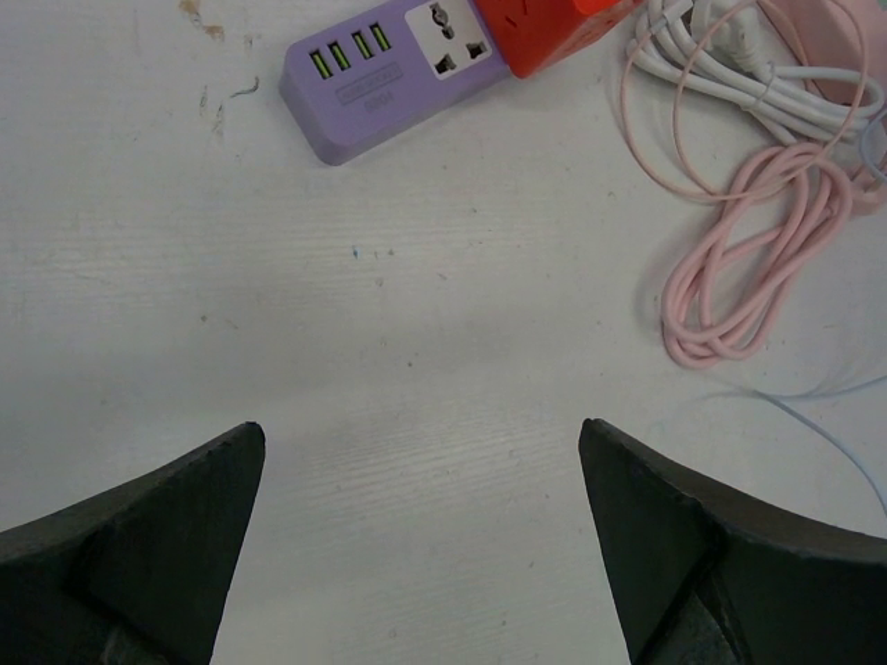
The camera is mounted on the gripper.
Query: If I put my fingers on the right side of the purple power strip at 381,69, from the camera's view, are they between the purple power strip at 381,69 and the red-orange plug at 548,28?
Result: yes
Query: Trimming the picture from its right side, which would disappear sooner: the purple power strip at 381,69 or the red-orange plug at 548,28?
Result: the red-orange plug
